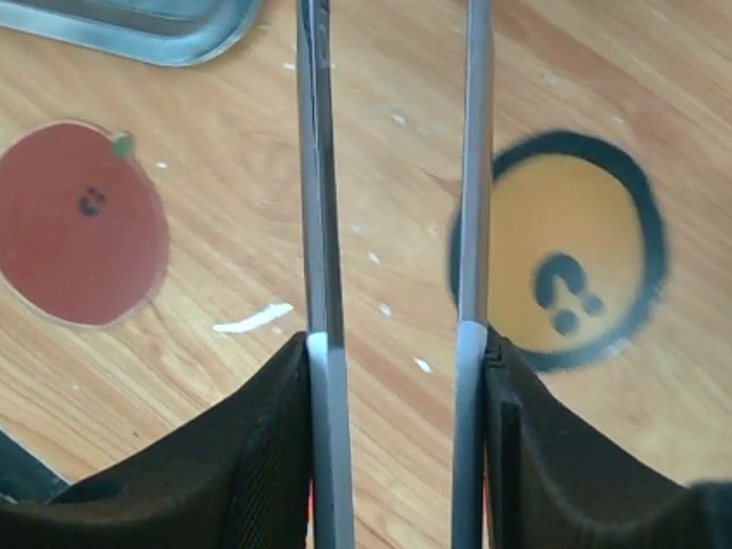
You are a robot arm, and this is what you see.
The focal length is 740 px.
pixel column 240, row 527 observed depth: 0.08 metres
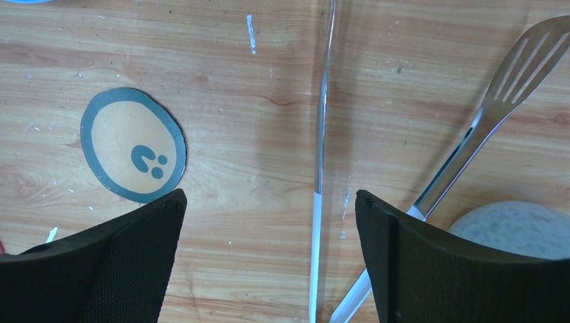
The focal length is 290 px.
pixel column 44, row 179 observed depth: 0.24 metres
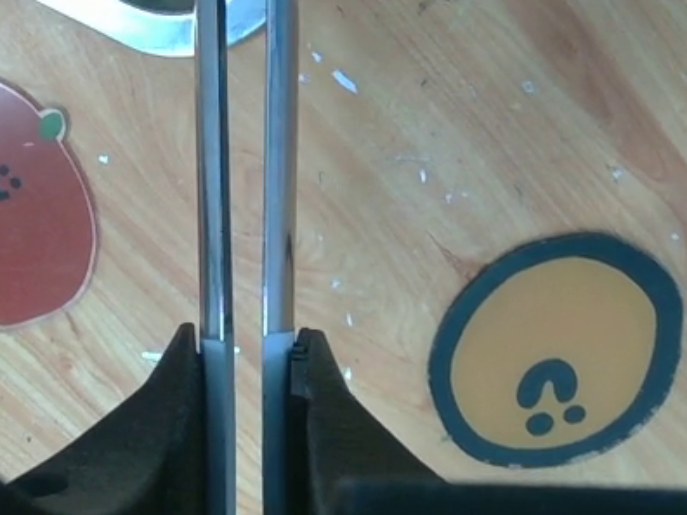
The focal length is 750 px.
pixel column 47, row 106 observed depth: 0.22 metres
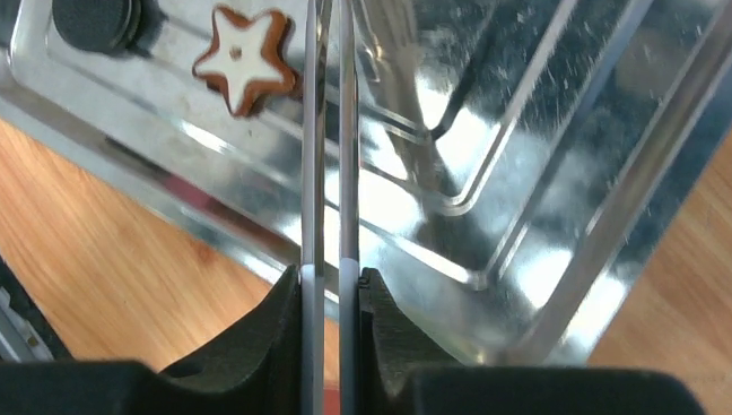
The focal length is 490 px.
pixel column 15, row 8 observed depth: 0.26 metres
